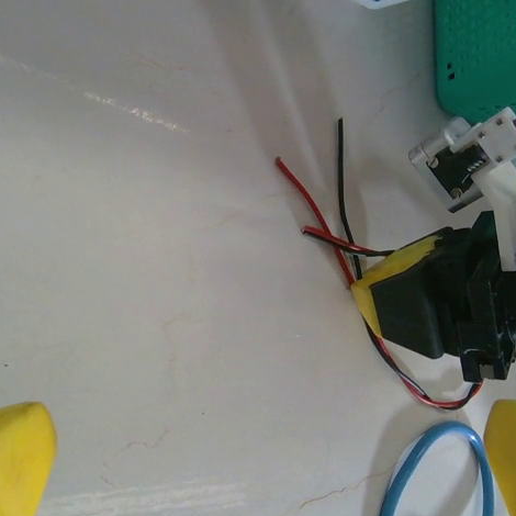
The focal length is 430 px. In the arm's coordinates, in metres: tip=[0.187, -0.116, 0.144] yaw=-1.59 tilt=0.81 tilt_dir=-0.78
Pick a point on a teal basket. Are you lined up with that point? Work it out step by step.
Teal basket: at (501, 54)
Where the gripper would land if lowered straight down: (100, 362)
Error right in the picture ~ 0.257 m
Error up in the picture ~ 0.205 m
Picture right, in the arm's axes = (cos(yaw), sin(yaw)) = (cos(-1.59), sin(-1.59)) = (-0.019, -1.000)
Picture up, in the arm's axes = (-sin(yaw), cos(yaw)) = (1.000, -0.019)
Move = error right * picture right + error up * picture up = 0.257 * (-0.019, -1.000) + 0.205 * (1.000, -0.019) = (0.200, -0.261) m
Goal = tip + move = (0.187, -0.116) + (0.200, -0.261) = (0.387, -0.377) m
Distance to move = sqrt(0.200**2 + (-0.261)**2) = 0.329 m
Lined up (within 0.02 m)? 0.329 >= 0.02, so no
